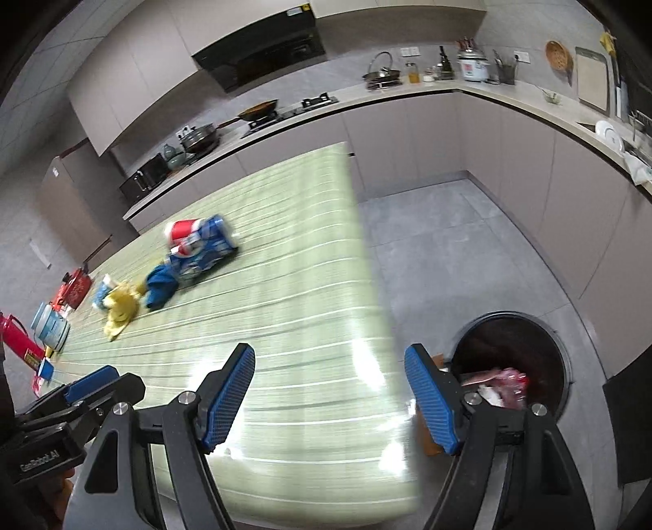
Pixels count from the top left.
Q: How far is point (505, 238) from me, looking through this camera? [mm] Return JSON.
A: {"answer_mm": 1232}
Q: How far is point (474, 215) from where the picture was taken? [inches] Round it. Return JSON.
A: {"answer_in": 57}
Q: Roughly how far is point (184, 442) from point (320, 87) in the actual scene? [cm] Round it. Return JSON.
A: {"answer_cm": 228}
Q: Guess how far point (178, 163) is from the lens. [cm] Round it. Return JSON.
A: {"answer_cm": 182}
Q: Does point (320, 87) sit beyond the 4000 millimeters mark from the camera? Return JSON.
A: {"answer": false}
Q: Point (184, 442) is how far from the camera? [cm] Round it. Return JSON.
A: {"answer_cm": 5}
